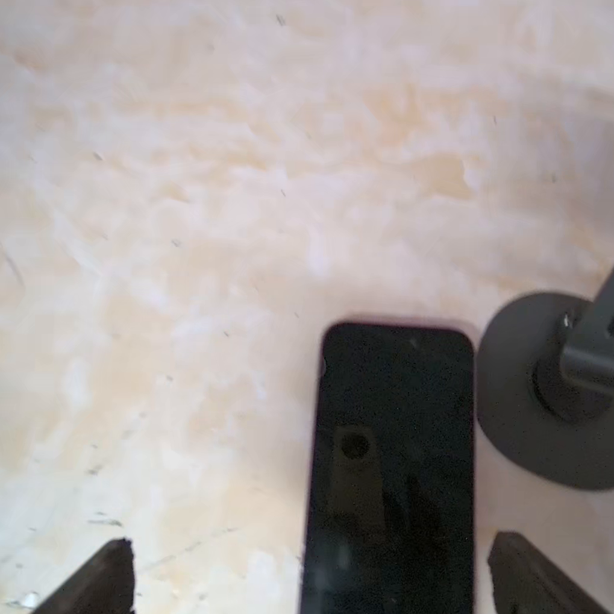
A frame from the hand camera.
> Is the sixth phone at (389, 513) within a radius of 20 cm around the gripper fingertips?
Yep.
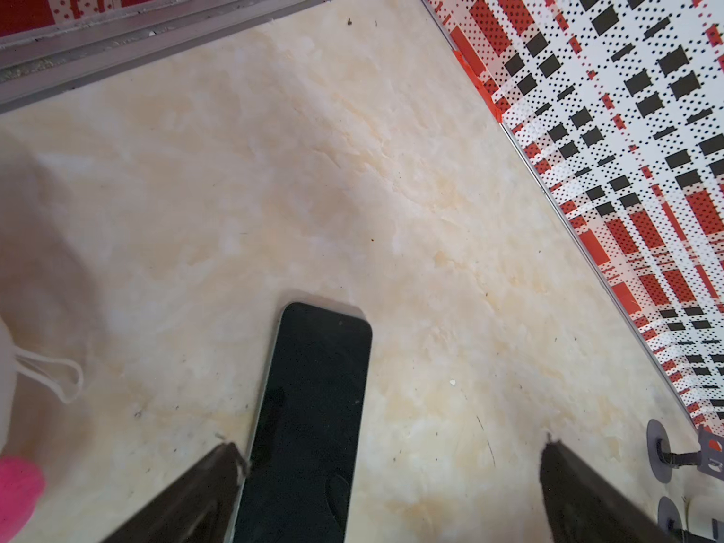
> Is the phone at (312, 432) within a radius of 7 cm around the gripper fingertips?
Nope.
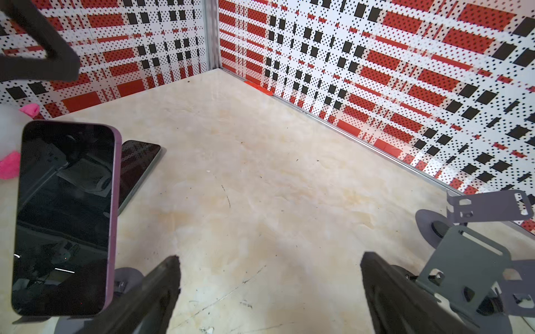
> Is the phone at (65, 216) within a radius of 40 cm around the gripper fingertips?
Yep.
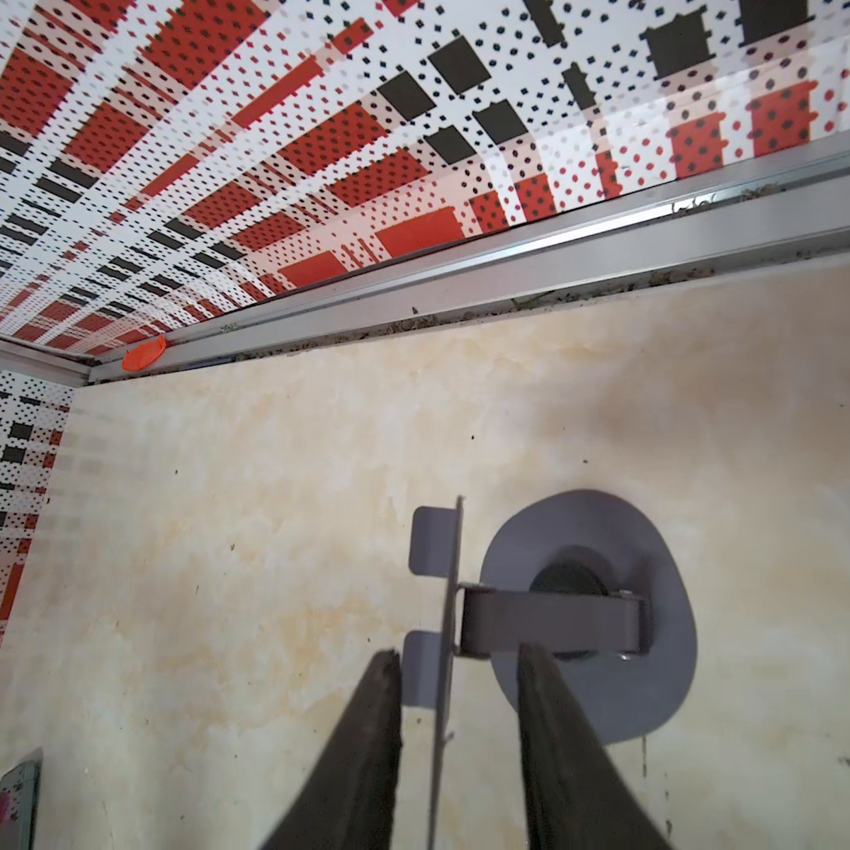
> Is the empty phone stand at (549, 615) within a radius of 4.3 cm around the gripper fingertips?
Nope.
